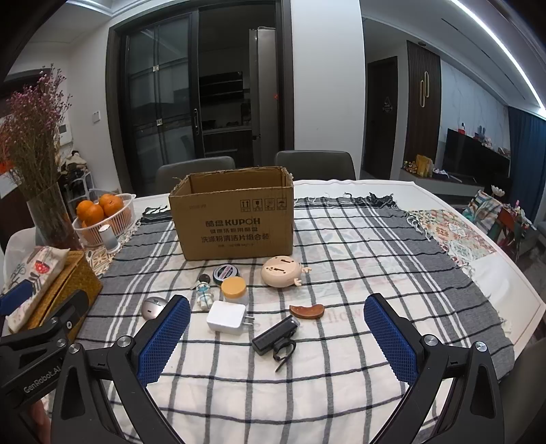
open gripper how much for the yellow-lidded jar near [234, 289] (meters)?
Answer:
0.038 meters or so.
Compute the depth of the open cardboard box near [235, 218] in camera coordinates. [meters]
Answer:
0.371 meters from the camera.
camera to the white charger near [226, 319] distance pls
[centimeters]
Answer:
The camera is 28.1 centimeters from the white charger near [226, 319].
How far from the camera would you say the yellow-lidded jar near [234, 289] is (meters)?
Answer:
0.311 meters or so.
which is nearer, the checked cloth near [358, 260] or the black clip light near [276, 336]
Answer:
The black clip light, it seems.
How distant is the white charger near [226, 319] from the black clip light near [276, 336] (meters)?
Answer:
I get 0.078 meters.
